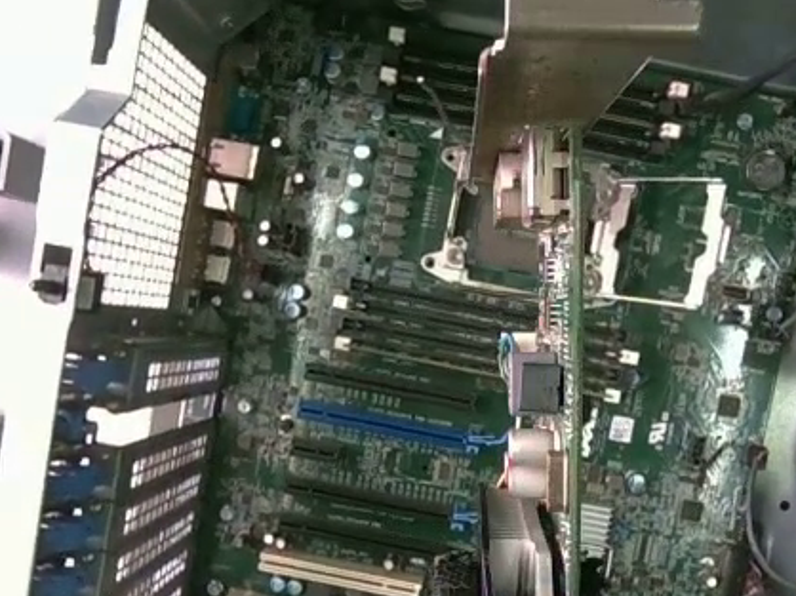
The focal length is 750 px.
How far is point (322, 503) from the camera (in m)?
0.397
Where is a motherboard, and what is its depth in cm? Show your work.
Pixel: (374, 294)
Endpoints: (201, 307), (771, 387)
Apparent span = √((771 - 201)² + (387 - 307)²) = 576 px
Actual span ≈ 29.8 cm
Distance = focal length × actual span / apparent span = 750 × 29.8 / 576 = 38.8 cm
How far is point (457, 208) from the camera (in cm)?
38.5
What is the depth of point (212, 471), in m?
0.398
